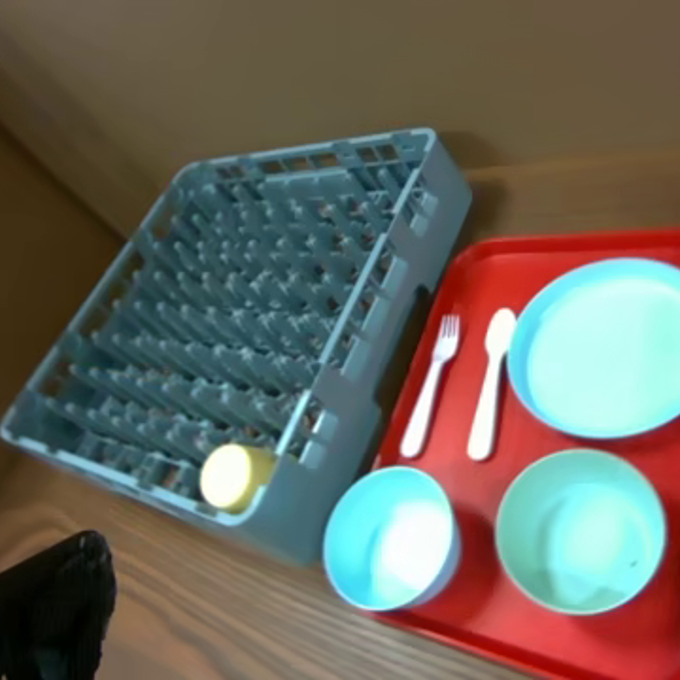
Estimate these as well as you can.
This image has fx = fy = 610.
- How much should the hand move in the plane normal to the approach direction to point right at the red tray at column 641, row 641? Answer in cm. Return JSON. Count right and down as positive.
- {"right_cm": 16.0, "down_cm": 29.1}
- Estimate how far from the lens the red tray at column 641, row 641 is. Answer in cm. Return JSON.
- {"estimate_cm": 41.7}
